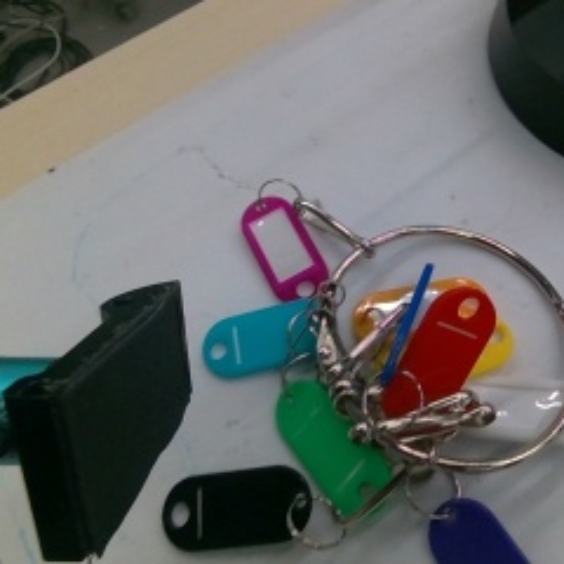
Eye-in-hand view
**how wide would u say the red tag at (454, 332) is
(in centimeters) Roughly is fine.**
2cm

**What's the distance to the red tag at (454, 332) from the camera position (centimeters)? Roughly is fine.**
15cm

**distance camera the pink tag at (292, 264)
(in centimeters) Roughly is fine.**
19cm

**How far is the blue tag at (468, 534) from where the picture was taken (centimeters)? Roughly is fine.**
15cm

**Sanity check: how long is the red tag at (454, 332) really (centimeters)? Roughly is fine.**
4cm

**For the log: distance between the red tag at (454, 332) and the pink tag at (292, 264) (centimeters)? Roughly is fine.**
7cm

